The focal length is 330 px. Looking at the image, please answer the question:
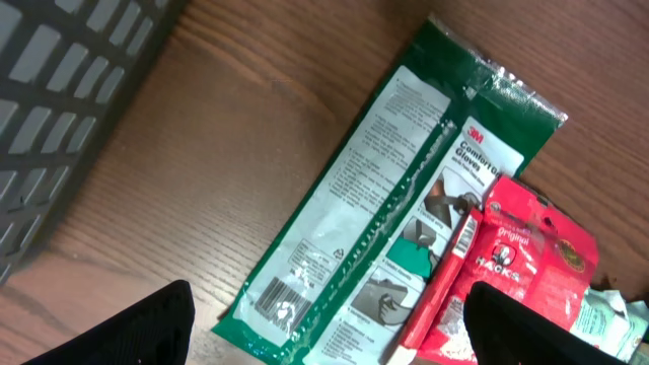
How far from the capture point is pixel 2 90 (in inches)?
5.23

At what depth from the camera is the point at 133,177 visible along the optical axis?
0.863 ft

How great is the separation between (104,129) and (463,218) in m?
0.280

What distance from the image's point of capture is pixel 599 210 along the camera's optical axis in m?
0.293

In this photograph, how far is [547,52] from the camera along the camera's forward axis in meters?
0.284

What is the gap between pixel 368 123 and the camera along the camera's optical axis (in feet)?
0.857

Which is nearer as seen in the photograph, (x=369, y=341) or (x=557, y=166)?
(x=369, y=341)

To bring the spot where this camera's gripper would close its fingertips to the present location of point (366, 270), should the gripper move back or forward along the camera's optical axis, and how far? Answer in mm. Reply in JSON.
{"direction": "forward", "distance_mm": 163}

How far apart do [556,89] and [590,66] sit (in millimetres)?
38

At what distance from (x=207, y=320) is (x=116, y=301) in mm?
75

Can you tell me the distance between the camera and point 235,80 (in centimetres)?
26.6

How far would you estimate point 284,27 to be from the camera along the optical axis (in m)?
0.267

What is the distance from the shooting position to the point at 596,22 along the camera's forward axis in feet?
0.940

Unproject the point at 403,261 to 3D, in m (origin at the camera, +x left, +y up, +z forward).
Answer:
(-0.060, -0.061, 0.259)

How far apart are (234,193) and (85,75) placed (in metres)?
0.127

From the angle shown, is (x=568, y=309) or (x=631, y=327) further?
(x=631, y=327)

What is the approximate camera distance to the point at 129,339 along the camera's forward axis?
0.069 meters

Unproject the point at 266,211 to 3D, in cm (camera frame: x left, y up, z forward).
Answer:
(5.0, -2.3, 27.1)

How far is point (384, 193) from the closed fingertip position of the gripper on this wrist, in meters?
0.172

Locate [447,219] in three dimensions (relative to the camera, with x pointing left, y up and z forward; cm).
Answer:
(-9.5, -2.9, 25.9)

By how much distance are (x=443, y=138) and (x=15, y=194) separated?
0.279 metres

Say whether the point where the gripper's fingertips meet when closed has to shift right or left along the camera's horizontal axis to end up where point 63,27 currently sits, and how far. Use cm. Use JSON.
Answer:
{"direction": "left", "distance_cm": 11.6}

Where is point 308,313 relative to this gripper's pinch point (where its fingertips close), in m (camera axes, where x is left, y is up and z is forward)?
(0.013, -0.069, 0.164)

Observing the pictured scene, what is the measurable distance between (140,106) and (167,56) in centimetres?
4.6

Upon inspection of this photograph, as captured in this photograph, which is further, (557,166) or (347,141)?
(557,166)
